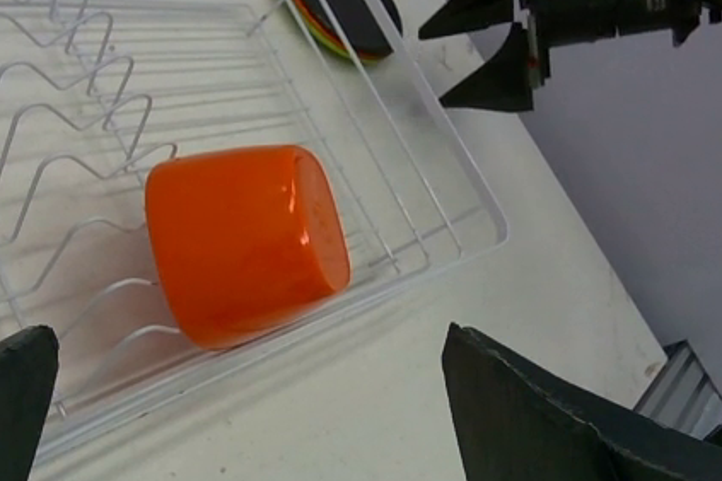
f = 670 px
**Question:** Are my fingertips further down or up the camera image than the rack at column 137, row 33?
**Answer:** Down.

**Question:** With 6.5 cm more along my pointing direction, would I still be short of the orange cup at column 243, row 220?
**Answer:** Yes.

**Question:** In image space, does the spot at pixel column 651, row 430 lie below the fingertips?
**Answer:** Yes.

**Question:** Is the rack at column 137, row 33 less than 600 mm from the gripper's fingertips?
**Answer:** Yes.

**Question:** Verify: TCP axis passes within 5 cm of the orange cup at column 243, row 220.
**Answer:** No.

